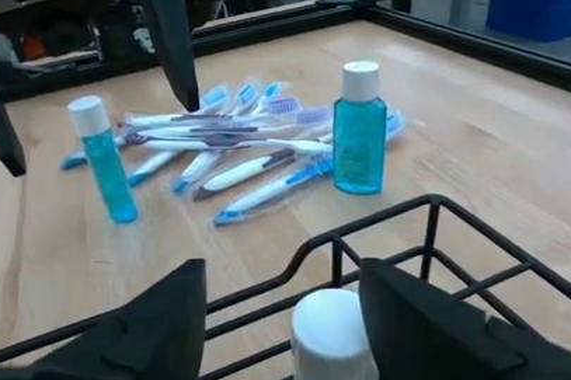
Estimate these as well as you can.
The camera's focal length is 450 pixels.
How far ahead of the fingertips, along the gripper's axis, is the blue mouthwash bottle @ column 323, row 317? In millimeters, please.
7 millimeters.
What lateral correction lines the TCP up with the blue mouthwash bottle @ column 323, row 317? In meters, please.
0.012 meters to the right.
